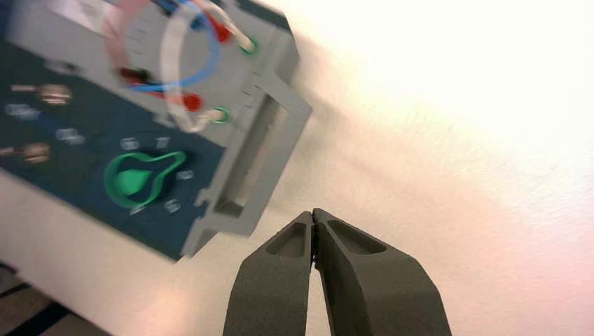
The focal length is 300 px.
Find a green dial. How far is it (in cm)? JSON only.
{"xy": [127, 182], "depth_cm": 22.7}
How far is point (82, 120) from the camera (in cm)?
24.5
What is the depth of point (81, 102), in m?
0.24
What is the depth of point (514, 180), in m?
0.30
